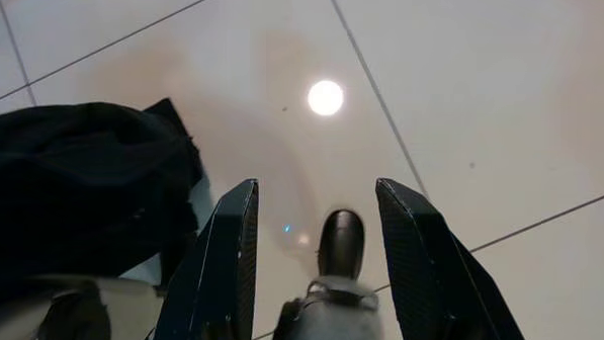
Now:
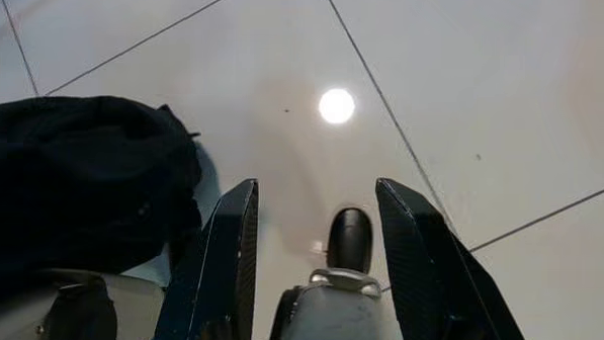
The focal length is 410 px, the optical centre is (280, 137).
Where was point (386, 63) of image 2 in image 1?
[386, 65]
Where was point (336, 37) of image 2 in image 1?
[336, 36]
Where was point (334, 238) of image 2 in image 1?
[326, 239]
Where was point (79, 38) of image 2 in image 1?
[71, 24]
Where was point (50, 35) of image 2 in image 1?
[40, 20]
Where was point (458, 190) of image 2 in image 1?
[452, 195]
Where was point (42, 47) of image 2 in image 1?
[33, 31]
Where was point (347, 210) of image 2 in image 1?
[339, 212]
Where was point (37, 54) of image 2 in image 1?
[27, 38]
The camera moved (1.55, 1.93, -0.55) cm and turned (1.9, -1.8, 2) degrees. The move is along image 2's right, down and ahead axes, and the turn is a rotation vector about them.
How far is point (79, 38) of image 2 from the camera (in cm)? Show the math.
Same point in image 1: (71, 24)
Lens distortion: small
Corrected for the turn = (71, 24) rotated by (-1.9, 1.8, -2) degrees = (85, 47)
Disparity in y = 47 - 38 = 9 px, too small to triangulate
Depth: about 81.1 cm
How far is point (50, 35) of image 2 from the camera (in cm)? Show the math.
Same point in image 1: (40, 20)
Lens distortion: small
Corrected for the turn = (40, 20) rotated by (-1.9, 1.8, -2) degrees = (55, 44)
Disparity in y = 44 - 35 = 9 px, too small to triangulate
Depth: about 82.5 cm
